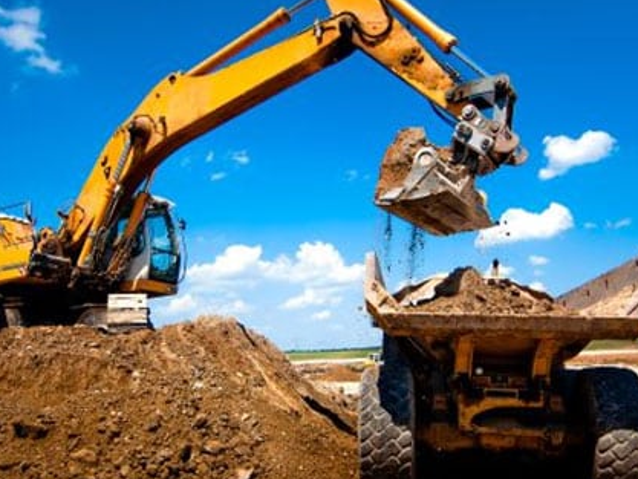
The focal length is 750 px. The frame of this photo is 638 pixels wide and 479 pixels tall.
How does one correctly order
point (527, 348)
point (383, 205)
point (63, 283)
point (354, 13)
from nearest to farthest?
point (527, 348) → point (383, 205) → point (354, 13) → point (63, 283)

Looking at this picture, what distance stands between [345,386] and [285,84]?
15131 millimetres

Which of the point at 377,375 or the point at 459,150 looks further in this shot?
the point at 459,150

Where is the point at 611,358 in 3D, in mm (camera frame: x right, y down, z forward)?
(15400, 6290, 39380)

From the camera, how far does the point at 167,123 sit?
38.5 ft

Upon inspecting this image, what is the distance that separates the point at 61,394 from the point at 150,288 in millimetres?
5267

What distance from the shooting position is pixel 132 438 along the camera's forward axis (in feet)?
21.9

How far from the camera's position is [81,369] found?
801cm

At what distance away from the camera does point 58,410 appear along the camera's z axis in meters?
7.02

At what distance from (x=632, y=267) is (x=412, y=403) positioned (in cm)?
232

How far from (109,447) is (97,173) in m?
7.01

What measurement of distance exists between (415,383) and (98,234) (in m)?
7.45

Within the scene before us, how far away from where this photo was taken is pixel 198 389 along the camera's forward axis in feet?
26.0

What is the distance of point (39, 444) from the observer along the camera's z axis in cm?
642

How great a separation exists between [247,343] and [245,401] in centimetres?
255

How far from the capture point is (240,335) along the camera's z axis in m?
10.6

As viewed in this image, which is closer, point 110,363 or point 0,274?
point 110,363

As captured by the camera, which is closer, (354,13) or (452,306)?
(452,306)

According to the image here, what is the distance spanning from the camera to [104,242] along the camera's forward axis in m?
12.4

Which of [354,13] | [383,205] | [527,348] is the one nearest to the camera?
[527,348]

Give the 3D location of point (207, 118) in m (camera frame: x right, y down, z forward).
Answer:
(-1.69, -1.83, 11.30)

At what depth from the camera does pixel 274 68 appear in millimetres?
10354

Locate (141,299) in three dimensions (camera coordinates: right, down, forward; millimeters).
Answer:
(-2817, 946, 11777)
